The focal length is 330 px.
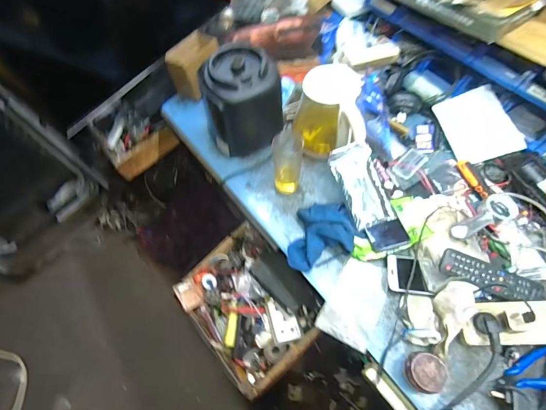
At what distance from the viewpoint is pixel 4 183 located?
146.9 centimetres

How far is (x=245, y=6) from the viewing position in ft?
3.42

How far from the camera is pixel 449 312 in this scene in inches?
24.56

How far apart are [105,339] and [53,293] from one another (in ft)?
1.16

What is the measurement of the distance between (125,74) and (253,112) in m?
0.51

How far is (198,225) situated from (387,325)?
42.54 inches

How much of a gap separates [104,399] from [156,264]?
572 millimetres

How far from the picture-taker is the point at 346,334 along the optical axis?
2.159ft

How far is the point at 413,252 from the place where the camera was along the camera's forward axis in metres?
0.71

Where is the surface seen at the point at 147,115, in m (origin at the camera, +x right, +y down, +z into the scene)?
(-0.410, -0.292, 1.038)

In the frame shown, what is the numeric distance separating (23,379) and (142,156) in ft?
2.81

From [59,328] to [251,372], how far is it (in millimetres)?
1163

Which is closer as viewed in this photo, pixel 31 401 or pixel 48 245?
pixel 31 401

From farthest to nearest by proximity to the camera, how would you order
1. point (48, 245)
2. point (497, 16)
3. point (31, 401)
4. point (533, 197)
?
point (48, 245) > point (31, 401) > point (533, 197) > point (497, 16)

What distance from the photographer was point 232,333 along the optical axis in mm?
806

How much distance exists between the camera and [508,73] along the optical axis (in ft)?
2.58

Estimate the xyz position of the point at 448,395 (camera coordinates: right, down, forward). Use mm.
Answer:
(297, 323, 608)

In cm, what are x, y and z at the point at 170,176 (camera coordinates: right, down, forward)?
(-51.7, -14.3, 163.0)

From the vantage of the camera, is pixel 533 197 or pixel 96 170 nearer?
pixel 533 197

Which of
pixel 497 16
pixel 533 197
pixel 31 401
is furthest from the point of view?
pixel 31 401

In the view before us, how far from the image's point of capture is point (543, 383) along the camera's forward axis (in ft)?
1.92

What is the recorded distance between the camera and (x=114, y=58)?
1.00 metres

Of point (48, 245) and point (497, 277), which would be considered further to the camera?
point (48, 245)
